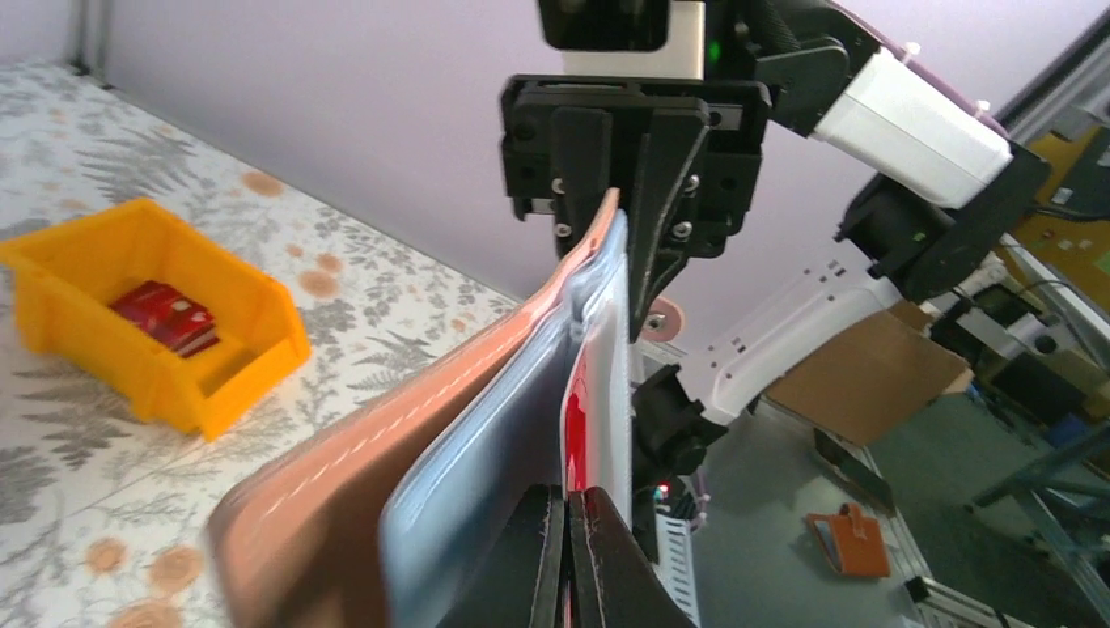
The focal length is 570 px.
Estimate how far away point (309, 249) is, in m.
0.641
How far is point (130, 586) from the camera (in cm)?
34.0
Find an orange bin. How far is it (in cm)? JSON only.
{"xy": [83, 261], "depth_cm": 42.3}
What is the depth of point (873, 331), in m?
0.857
